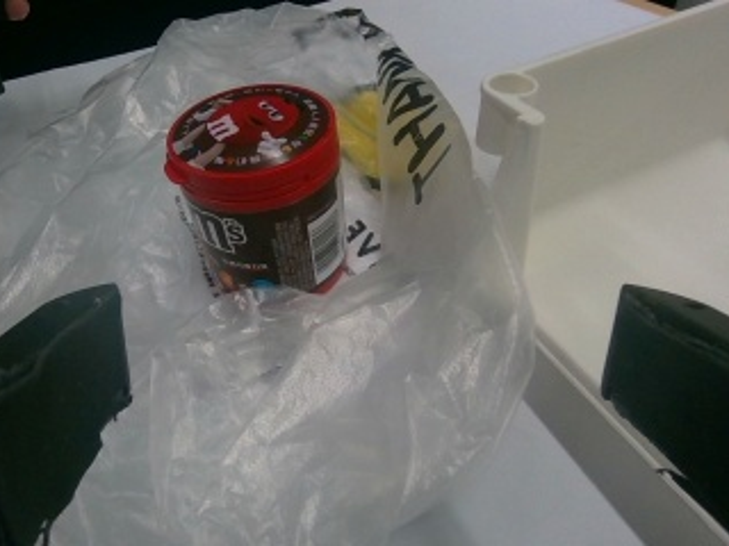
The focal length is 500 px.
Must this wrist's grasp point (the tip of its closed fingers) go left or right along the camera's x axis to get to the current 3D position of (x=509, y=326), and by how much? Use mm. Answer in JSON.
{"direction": "right", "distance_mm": 42}

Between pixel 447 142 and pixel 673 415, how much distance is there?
150mm

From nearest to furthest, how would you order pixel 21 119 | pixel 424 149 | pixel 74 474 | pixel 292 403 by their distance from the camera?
pixel 74 474
pixel 292 403
pixel 424 149
pixel 21 119

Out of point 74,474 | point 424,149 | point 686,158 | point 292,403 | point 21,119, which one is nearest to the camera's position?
point 74,474

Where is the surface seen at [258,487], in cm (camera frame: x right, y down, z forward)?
(-2.9, 5.9, 13.4)

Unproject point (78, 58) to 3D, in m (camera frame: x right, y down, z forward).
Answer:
(-0.263, -0.199, 0.432)

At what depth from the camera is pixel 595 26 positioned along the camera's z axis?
399 millimetres

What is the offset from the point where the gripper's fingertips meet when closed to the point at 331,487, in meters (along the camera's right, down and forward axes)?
(-0.008, 0.050, 0.017)

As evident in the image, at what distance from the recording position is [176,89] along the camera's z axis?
0.288 m

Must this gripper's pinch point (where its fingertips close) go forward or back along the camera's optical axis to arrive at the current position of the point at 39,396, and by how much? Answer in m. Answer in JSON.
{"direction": "back", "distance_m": 0.052}

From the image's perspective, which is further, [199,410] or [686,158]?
[686,158]

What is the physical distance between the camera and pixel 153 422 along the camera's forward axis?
0.488 ft

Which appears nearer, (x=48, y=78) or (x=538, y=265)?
(x=538, y=265)

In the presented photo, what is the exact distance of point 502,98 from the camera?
17.2 cm

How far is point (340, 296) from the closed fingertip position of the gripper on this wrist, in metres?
0.070

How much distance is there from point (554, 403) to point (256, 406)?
0.099 metres

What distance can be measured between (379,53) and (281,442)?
22.7 cm

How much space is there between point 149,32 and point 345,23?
0.248 metres

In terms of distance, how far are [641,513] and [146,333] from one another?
18.2cm

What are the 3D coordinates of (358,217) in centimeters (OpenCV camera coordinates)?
(-0.3, -2.8, 25.3)

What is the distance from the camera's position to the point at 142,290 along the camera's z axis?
21.0 cm

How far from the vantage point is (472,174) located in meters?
0.178

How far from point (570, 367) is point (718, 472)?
0.305 ft

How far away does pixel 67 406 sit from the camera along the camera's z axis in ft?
0.216

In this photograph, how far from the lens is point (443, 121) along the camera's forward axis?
0.216 metres

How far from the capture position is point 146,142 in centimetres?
26.5

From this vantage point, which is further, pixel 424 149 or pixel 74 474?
pixel 424 149
